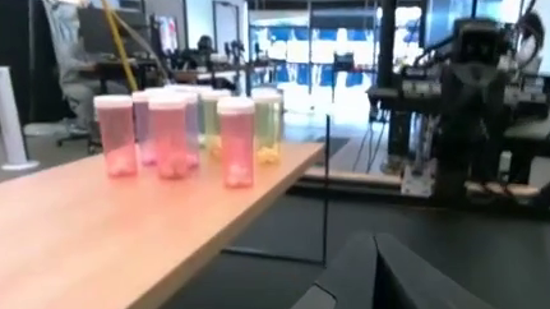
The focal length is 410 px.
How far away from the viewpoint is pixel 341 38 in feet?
16.139

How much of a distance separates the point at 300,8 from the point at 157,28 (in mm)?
1667

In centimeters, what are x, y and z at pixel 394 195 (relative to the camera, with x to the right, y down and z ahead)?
(20.6, 7.1, 68.4)

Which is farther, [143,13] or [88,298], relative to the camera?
[143,13]

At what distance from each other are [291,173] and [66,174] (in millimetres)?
183

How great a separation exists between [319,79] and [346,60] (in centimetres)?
40.3

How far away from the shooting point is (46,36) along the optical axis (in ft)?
15.512

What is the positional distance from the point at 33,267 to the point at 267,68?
5.098 meters

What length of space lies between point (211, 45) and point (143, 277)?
204.43 inches

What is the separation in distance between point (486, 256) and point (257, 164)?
330mm

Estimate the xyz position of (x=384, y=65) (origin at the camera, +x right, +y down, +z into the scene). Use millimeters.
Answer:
(316, -253, 1169)

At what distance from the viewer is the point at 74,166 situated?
38.1 cm

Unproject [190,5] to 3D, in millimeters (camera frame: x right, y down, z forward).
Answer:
(-1004, -1819, 5386)

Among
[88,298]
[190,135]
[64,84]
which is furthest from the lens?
[64,84]

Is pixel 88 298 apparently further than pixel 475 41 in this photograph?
No

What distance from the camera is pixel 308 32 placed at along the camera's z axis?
16.279 feet

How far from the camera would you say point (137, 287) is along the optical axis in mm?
183

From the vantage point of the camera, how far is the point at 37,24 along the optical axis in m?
4.649

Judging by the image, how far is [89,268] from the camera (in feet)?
0.658

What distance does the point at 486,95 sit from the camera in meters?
0.461

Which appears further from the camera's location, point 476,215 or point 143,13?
point 143,13

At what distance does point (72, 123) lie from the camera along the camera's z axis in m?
4.847

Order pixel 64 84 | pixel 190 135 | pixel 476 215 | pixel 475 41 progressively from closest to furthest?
pixel 190 135, pixel 475 41, pixel 476 215, pixel 64 84
